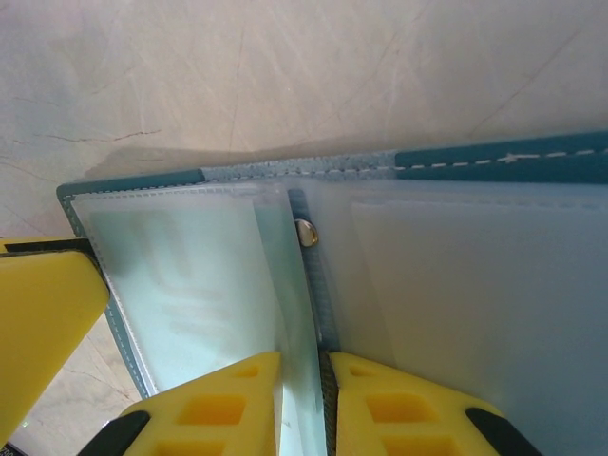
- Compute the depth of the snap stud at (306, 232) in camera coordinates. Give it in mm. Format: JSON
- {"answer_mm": 76}
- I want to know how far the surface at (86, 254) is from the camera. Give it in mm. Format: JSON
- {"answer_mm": 102}
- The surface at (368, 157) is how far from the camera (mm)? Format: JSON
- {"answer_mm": 67}
